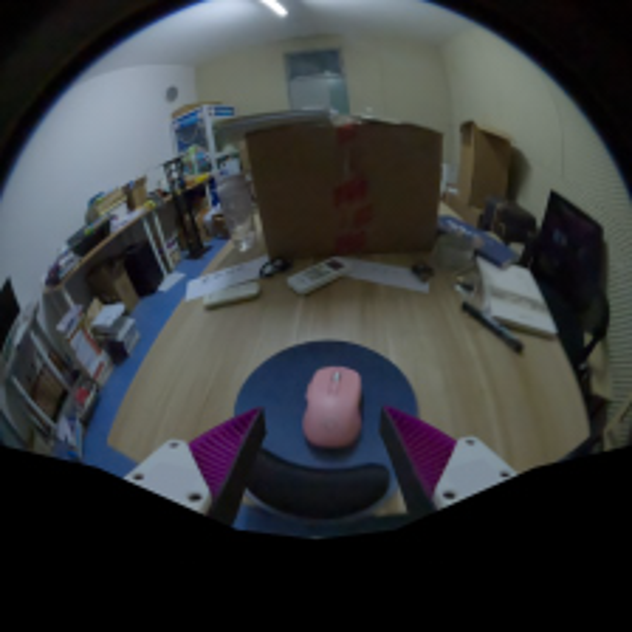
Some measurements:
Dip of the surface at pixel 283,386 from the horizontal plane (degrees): 1
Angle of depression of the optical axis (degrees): 41
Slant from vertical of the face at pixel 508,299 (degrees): 89
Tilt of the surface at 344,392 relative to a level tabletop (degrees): 18
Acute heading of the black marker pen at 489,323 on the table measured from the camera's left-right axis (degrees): 58
